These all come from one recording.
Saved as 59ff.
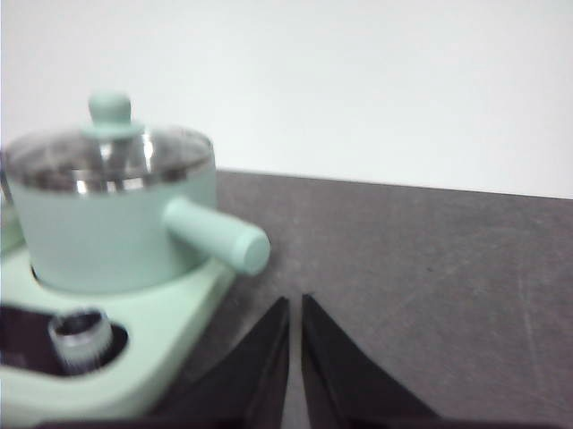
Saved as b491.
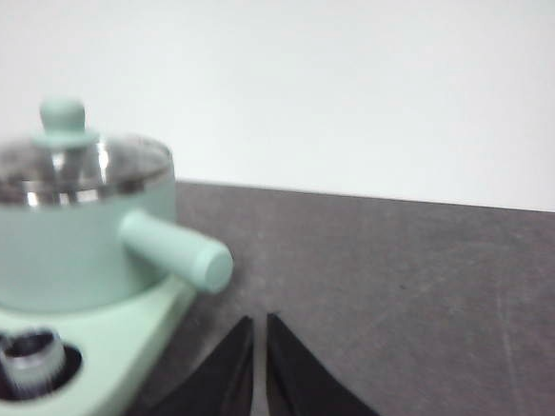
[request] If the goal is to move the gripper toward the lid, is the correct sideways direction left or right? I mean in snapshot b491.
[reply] Left
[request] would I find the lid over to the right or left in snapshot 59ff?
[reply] Left
